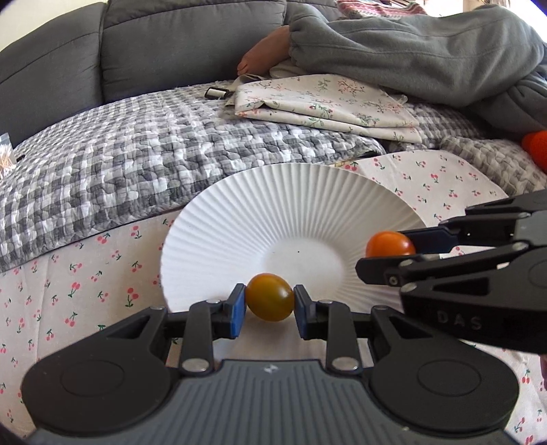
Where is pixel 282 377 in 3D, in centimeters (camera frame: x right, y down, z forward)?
(0.3, 3.7, 5.7)

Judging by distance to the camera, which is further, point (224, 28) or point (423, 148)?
point (224, 28)

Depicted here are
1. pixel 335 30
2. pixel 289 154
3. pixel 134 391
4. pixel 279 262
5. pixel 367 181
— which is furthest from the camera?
pixel 335 30

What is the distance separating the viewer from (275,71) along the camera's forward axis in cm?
53.9

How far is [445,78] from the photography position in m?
0.359

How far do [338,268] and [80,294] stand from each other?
24.5 cm

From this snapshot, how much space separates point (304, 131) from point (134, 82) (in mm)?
561

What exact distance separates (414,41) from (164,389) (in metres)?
0.609

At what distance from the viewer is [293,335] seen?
0.163m

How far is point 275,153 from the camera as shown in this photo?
302 millimetres

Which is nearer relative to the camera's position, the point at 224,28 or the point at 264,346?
the point at 264,346

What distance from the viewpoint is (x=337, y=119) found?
344 mm

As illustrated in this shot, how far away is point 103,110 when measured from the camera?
49.3 centimetres

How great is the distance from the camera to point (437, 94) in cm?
39.1

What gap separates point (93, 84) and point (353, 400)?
2.866ft

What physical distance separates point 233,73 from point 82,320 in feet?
2.294

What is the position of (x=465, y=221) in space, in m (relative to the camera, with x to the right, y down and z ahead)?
(0.126, -0.005, 0.129)

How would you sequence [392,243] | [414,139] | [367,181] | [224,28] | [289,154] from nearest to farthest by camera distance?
[392,243] → [367,181] → [289,154] → [414,139] → [224,28]

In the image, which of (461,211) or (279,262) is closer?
(279,262)

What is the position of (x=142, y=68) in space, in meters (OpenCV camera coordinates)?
(-0.357, -0.452, 0.540)

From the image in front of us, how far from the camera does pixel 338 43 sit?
1.285 ft

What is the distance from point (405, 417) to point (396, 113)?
0.457 metres

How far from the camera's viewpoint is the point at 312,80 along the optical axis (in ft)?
1.485
